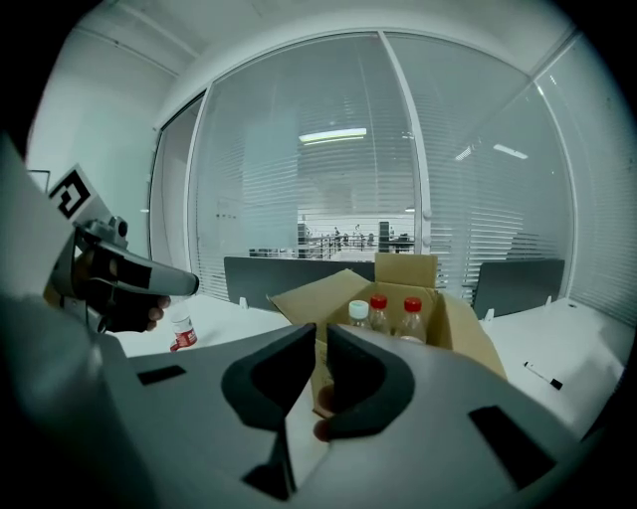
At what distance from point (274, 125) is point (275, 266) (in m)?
0.680

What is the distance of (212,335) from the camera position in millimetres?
427

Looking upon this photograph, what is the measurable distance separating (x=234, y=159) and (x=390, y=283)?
36.27 inches

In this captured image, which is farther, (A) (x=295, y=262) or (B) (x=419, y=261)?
(A) (x=295, y=262)

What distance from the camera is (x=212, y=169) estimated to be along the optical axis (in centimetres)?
71.2

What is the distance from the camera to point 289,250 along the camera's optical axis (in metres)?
0.664

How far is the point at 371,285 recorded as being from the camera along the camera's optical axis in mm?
421

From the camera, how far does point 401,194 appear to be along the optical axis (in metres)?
0.510

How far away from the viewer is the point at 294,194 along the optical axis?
625 mm

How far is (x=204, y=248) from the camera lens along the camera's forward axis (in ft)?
2.596

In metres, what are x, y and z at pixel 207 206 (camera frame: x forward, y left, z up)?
(0.750, 0.670, 0.253)

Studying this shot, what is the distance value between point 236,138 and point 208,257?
713mm

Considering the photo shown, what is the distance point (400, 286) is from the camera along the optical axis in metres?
0.383

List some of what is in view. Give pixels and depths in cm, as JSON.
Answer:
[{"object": "bottles", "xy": [378, 301], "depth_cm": 26.7}, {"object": "box", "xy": [405, 268], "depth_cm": 37.2}]

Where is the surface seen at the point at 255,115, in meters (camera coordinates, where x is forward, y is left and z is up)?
(0.609, 0.349, 0.716)

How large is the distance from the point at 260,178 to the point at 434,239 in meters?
0.788

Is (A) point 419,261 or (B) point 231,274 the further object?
(B) point 231,274

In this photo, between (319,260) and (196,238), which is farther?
(196,238)
